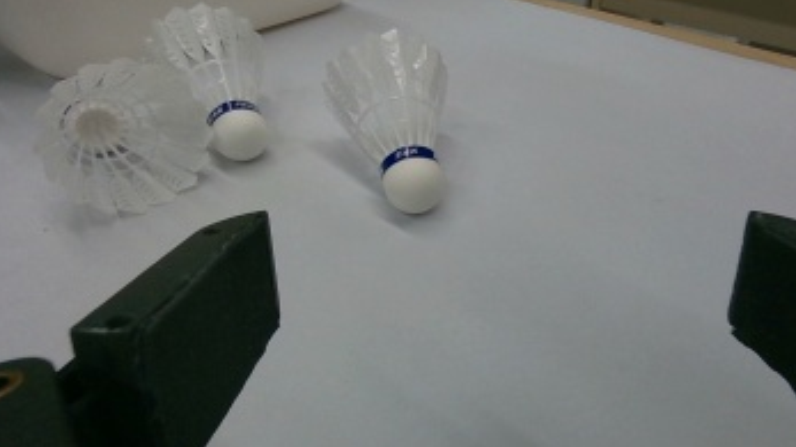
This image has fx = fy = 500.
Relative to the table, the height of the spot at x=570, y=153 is 0 mm.
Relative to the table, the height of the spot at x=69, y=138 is 29 mm.
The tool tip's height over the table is 65 mm.
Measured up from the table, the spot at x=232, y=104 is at 26 mm.
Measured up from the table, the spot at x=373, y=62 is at 49 mm.
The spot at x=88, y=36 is 31 mm above the table.
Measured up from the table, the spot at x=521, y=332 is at 0 mm.
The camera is 139 mm above the table.
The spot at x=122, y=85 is 44 mm above the table.
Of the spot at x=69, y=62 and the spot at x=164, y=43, the spot at x=69, y=62 is lower.
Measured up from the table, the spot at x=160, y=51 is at 43 mm.
